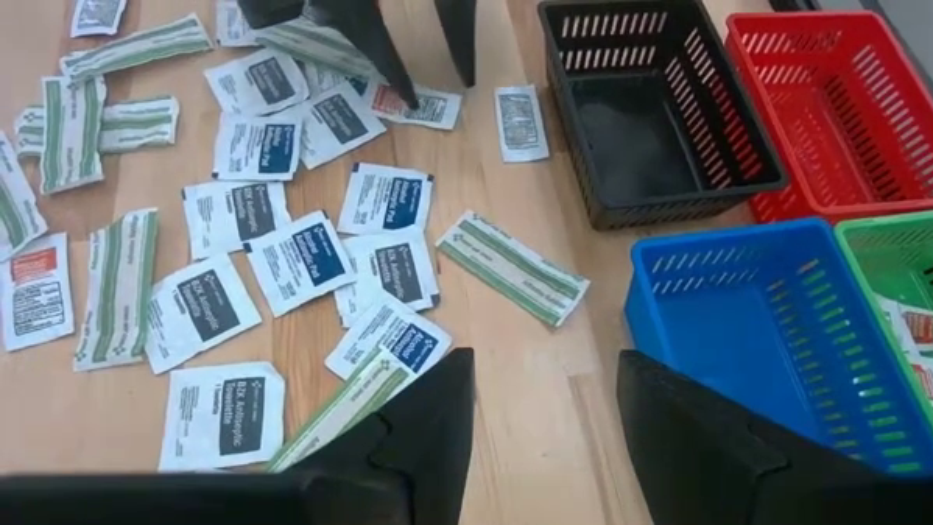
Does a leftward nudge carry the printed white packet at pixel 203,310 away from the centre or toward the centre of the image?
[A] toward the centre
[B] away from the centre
B
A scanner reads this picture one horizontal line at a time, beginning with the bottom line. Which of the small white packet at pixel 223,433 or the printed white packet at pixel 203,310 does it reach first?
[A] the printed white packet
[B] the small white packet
B
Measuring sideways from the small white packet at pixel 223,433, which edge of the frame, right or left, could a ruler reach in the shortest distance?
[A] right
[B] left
B
